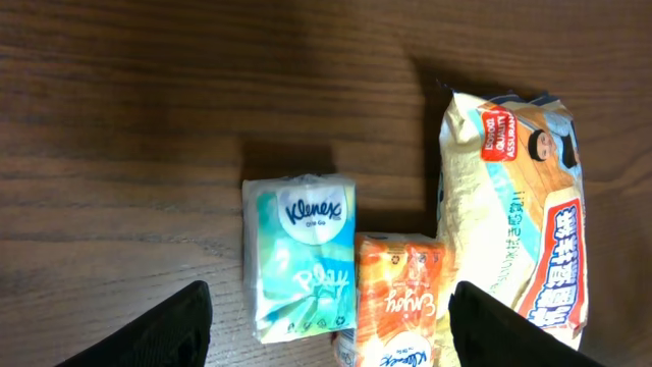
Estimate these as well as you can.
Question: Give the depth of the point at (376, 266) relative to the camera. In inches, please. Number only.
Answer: 7

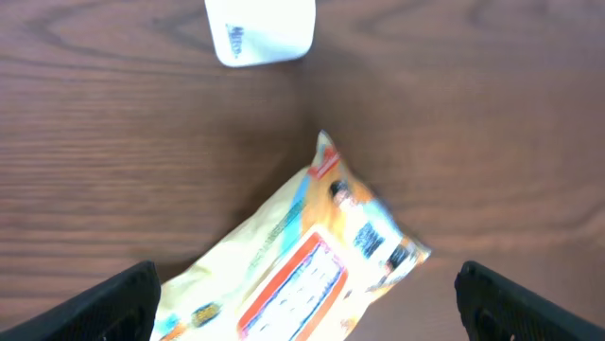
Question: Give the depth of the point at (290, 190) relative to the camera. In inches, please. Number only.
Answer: 9

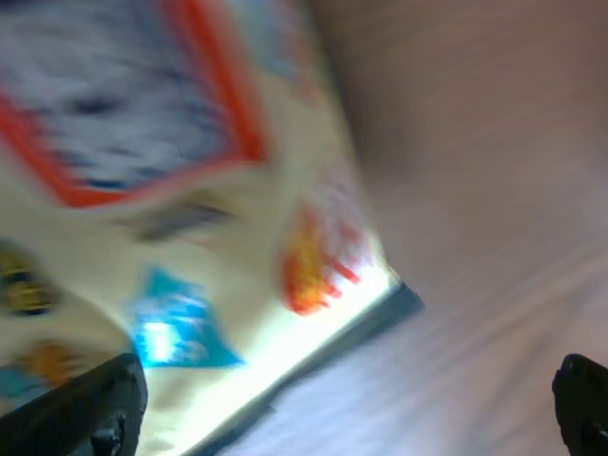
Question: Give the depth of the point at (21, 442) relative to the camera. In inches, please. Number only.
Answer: 3

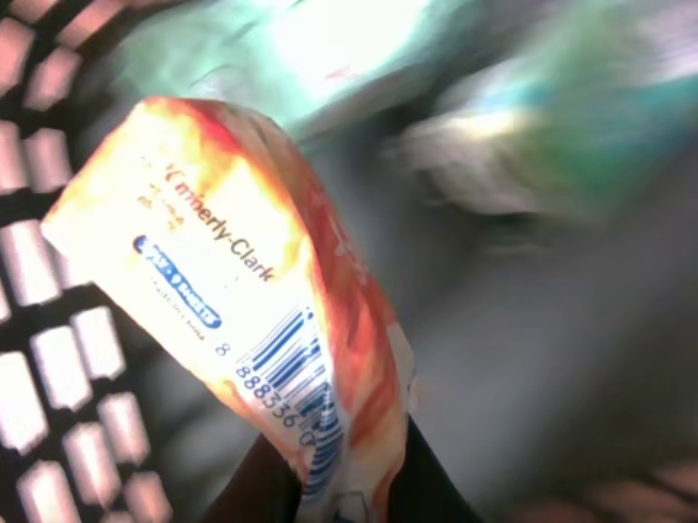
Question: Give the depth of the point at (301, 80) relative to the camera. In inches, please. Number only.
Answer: 6

